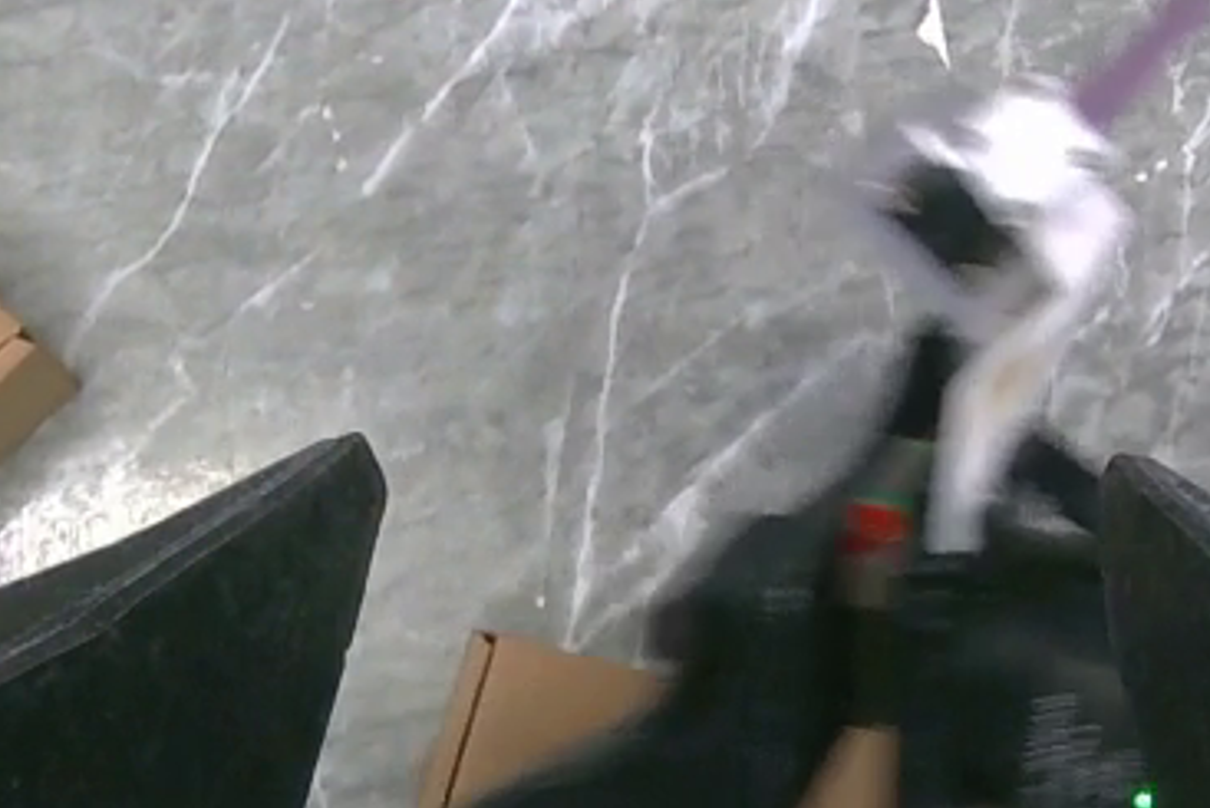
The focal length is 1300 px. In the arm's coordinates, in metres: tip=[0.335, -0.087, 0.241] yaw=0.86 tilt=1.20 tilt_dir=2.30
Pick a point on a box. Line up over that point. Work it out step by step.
Box: at (529, 700)
Going straight down, the gripper lands at: (499, 611)
Gap right in the image ≈ 0.007 m
Gap up in the image ≈ -0.023 m
Image right, in the arm's axes = (cos(yaw), sin(yaw)) = (cos(0.86), sin(0.86)) = (0.652, 0.758)
Image up, in the arm's axes = (-sin(yaw), cos(yaw)) = (-0.758, 0.652)
Move = gap right × image right + gap up × image up = 0.007 × (0.652, 0.758) + (-0.023) × (-0.758, 0.652) = (0.022, -0.010) m
New position = tip + move = (0.335, -0.087) + (0.022, -0.010) = (0.357, -0.097) m
Distance to move = √(0.022² + (-0.010)²) = 0.024 m
Already lined up (within 0.02 m)? 0.024 ≥ 0.02, so no
